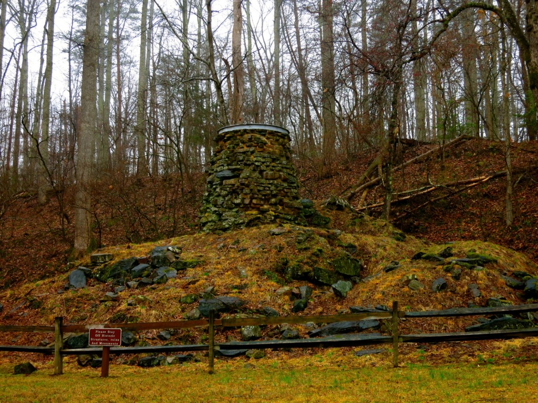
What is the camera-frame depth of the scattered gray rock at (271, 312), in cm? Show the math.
Edges: (262, 310), (279, 315)
Physical size parallel to the image plane ~ 32.1 cm
Size in pixels = sqrt((279 - 262)**2 + (315 - 310)**2) = 18 px
Focal length ~ 450 px
Depth = focal length * physical size / size in pixels = 450 * 32.1 / 18 = 802.5 cm
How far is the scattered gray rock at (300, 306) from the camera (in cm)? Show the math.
Edges: (292, 306), (307, 306)
Physical size parallel to the image plane ~ 27.5 cm
Size in pixels = 307 - 292 = 15 px
Depth = focal length * physical size / size in pixels = 450 * 27.5 / 15 = 825.0 cm
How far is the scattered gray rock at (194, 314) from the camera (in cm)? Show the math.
Edges: (185, 315), (201, 315)
Physical size parallel to the image plane ~ 27.6 cm
Size in pixels = 201 - 185 = 16 px
Depth = focal length * physical size / size in pixels = 450 * 27.6 / 16 = 776.2 cm
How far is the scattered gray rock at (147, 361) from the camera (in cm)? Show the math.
Edges: (137, 362), (159, 360)
Physical size parallel to the image plane ~ 34.9 cm
Size in pixels = sqrt((159 - 137)**2 + (362 - 360)**2) = 22 px
Depth = focal length * physical size / size in pixels = 450 * 34.9 / 22 = 713.9 cm
